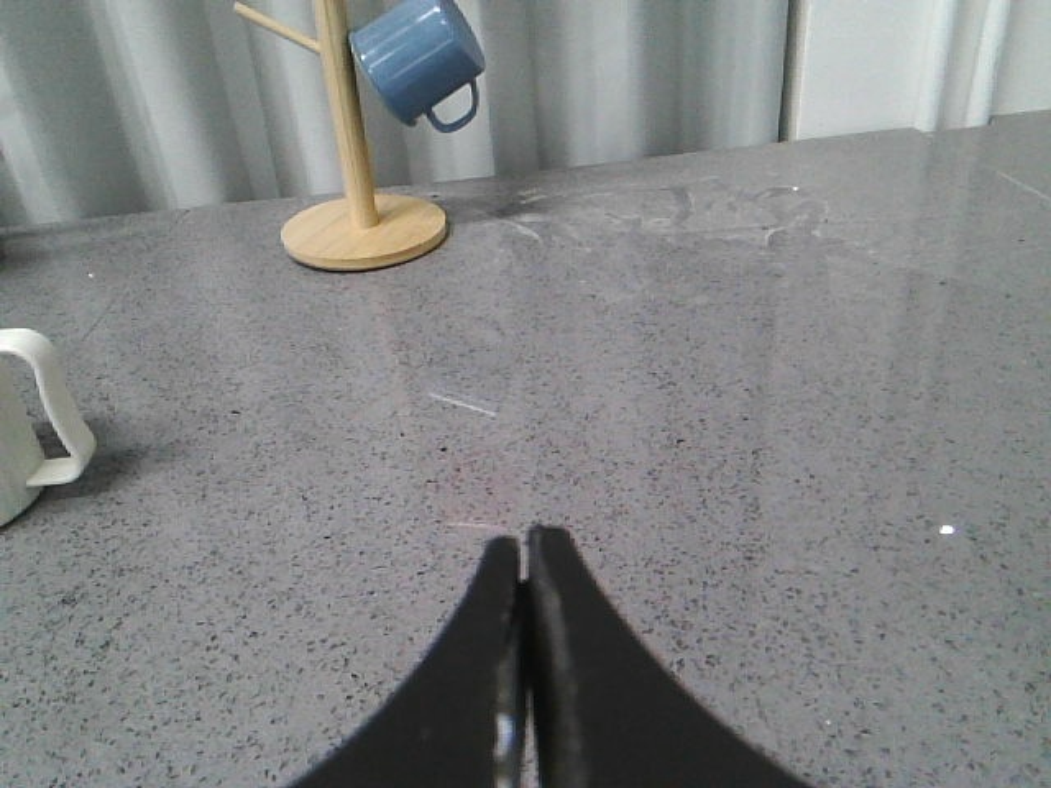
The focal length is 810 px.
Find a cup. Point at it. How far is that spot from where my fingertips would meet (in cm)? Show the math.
Where the fingertips would meet: pixel (541, 597), depth ≈ 11.7 cm
Cup: pixel (417, 53), depth ≈ 52.5 cm
Ahead = object depth - fingertip depth = 52.5 - 11.7 = 40.8 cm
Right of the fingertips ≈ -6.9 cm
Down from the fingertips ≈ -24.0 cm
Distance = √(ahead² + right² + down²) = √(40.8² + (-6.9)² + (-24.0)²) = 47.8 cm
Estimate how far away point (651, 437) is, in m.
0.389
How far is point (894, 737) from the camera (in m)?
0.251
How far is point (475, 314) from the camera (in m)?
0.514
